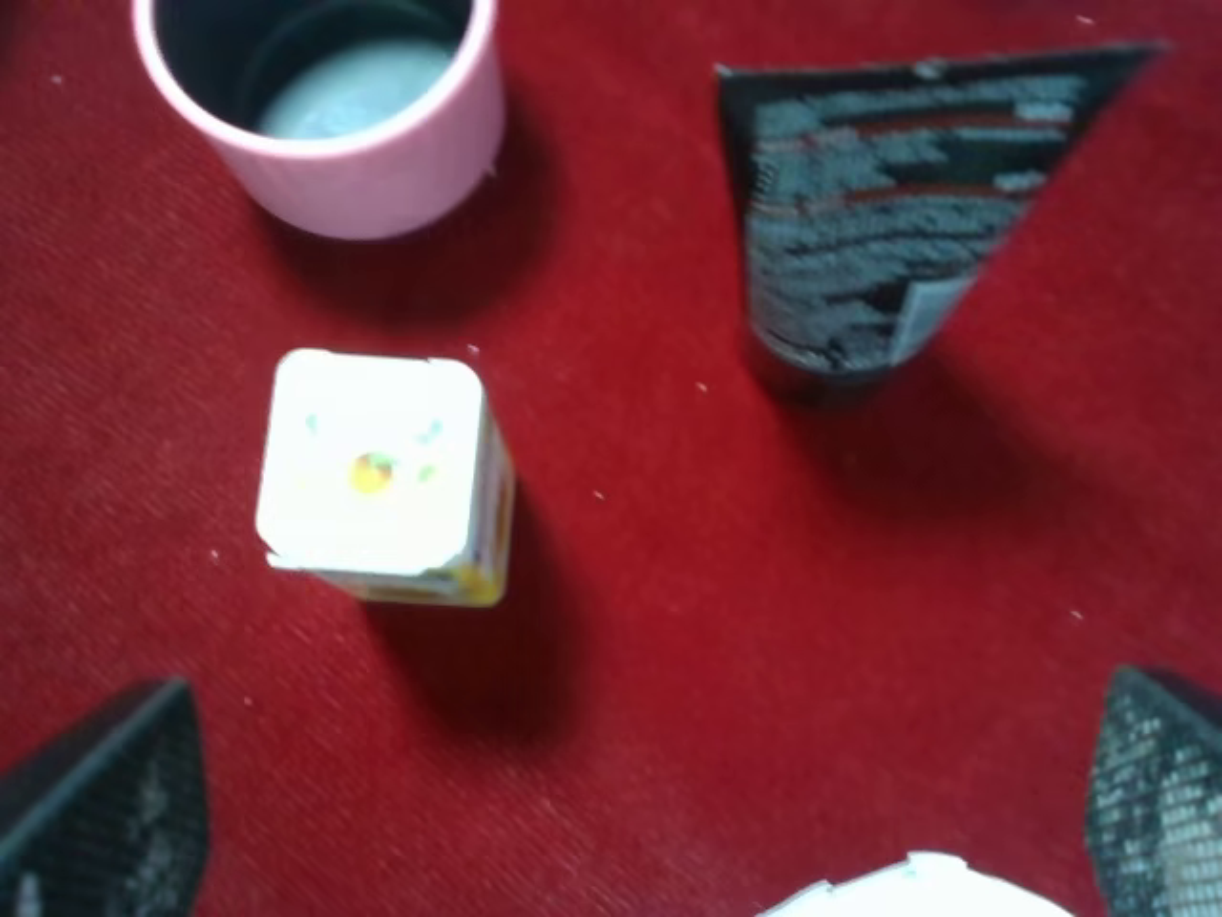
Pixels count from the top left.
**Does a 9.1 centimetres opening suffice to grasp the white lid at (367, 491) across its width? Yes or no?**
yes

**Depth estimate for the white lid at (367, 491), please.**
Around 9 inches.

